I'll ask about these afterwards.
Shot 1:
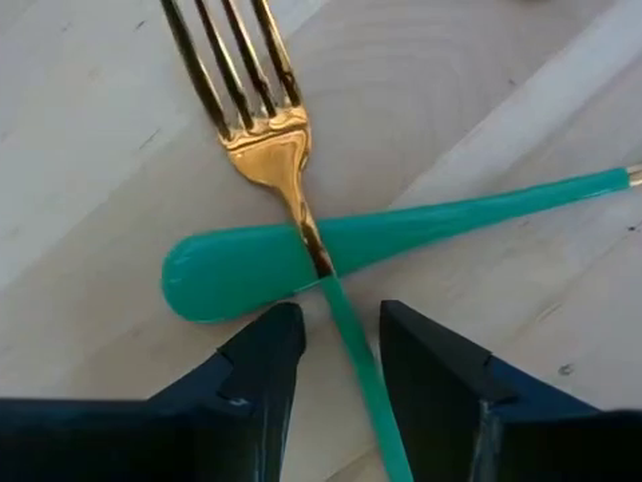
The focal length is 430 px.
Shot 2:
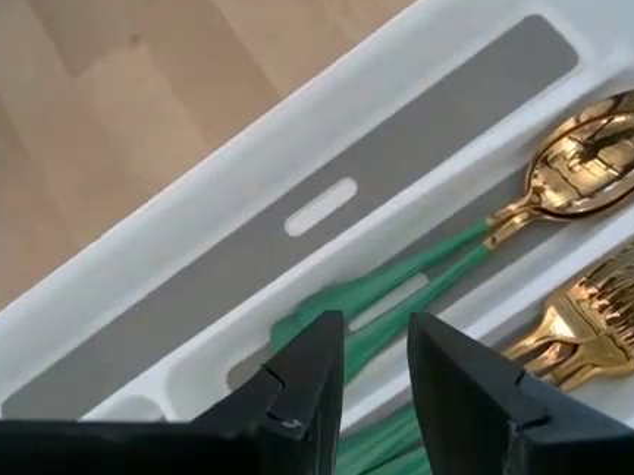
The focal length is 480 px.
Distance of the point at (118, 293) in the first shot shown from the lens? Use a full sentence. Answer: From the lens, the point at (118, 293) in the first shot shown is about 0.099m away.
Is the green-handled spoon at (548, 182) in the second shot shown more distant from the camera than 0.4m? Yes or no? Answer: no
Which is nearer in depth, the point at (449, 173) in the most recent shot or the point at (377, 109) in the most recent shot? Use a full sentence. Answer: Between the point at (449, 173) in the most recent shot and the point at (377, 109) in the most recent shot, the lens is nearest to the point at (449, 173) in the most recent shot.
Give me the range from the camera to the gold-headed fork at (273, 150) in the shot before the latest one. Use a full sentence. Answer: The image puts the gold-headed fork at (273, 150) in the shot before the latest one at a depth of 0.100m.
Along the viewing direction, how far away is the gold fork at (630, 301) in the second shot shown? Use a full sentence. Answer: The gold fork at (630, 301) in the second shot shown appears at a camera distance of 0.187m.
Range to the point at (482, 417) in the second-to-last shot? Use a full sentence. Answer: The point at (482, 417) in the second-to-last shot lies at roughly 0.058m from the camera.
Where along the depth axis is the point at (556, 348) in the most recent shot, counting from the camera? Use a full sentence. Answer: Along the camera's viewing axis, the point at (556, 348) in the most recent shot is 0.195m out.
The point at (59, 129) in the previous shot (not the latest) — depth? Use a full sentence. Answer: Judging by eye, the point at (59, 129) in the previous shot (not the latest) is 0.097m from the camera.
